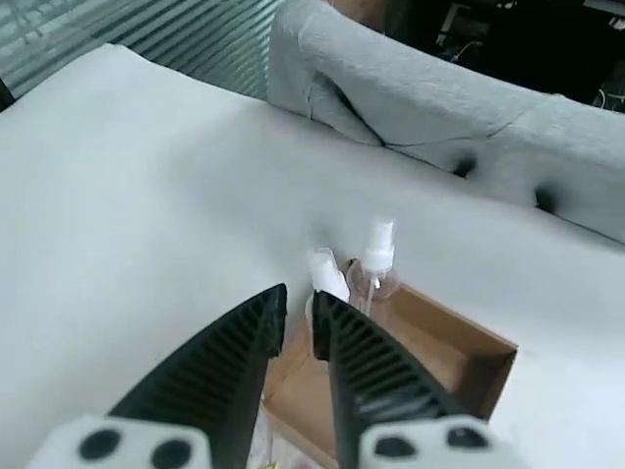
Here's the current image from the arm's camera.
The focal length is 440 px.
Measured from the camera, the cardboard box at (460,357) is 38.5 centimetres away.
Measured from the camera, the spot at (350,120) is 46.5 centimetres away.
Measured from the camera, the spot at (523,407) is 36.2 centimetres away.
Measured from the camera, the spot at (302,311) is 41.6 centimetres away.
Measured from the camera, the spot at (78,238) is 47.0 centimetres away.
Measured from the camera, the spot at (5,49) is 56.0 centimetres away.
